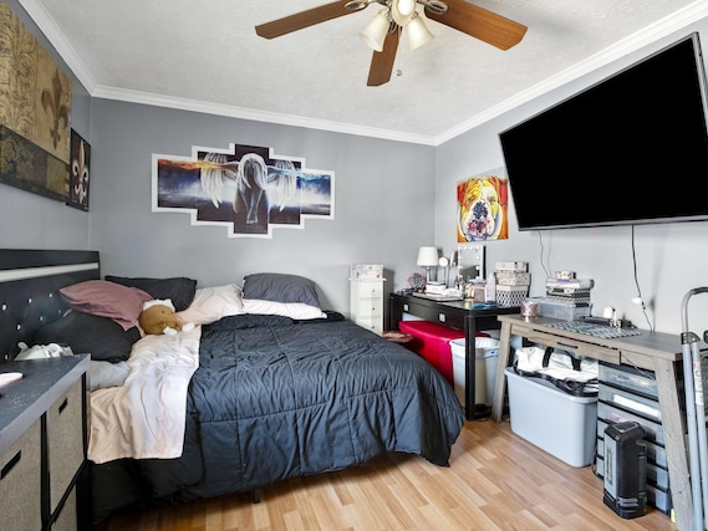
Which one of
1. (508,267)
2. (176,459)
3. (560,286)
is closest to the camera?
(176,459)

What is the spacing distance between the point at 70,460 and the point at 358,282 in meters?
2.47

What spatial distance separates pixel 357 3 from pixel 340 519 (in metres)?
2.23

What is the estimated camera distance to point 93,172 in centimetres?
268

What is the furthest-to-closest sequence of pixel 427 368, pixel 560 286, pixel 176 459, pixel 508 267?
1. pixel 508 267
2. pixel 560 286
3. pixel 427 368
4. pixel 176 459

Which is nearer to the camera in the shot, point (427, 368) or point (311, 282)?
point (427, 368)

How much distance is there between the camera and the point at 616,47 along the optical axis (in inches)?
85.8

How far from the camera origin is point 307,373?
66.5 inches

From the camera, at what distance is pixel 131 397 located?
1.41m

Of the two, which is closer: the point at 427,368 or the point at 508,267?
the point at 427,368

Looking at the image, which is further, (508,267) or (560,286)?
(508,267)

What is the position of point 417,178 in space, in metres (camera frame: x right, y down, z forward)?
(0.70, -0.96, 3.83)

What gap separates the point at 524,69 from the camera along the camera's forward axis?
7.99 feet

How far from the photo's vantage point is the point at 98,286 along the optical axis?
2097mm

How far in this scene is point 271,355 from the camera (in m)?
1.89

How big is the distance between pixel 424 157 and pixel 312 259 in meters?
1.72

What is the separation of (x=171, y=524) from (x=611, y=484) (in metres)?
2.00

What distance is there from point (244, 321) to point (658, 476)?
8.18 ft

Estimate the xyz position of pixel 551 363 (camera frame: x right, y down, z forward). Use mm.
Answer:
(1289, 643, 2297)

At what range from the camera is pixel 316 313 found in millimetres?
2866

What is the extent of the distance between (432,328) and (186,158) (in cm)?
263

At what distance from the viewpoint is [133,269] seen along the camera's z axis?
282 centimetres

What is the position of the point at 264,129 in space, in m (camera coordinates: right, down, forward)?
(-0.84, -1.26, 3.18)
